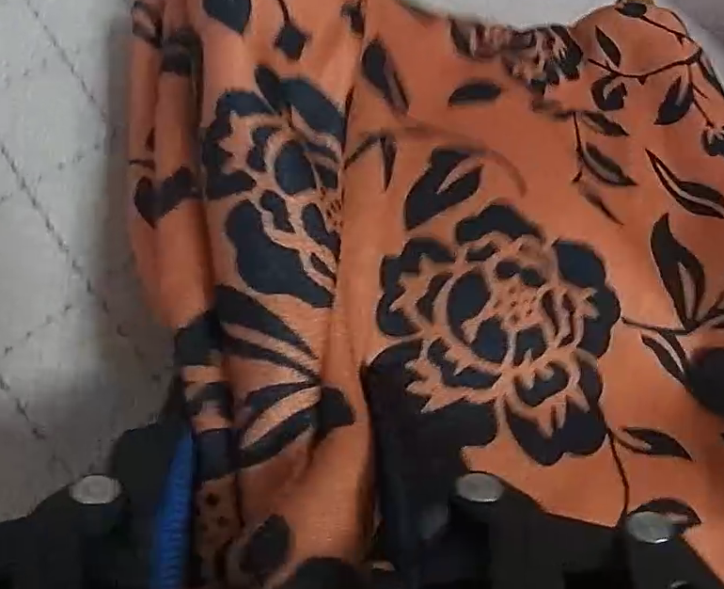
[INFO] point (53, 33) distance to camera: 0.160 m
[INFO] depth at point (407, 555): 0.078 m
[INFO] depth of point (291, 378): 0.105 m
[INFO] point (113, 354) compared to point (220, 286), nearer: point (220, 286)
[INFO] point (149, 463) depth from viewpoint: 0.088 m
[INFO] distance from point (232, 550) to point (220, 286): 0.051 m
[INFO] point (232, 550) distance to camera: 0.093 m
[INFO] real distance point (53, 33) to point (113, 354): 0.114 m
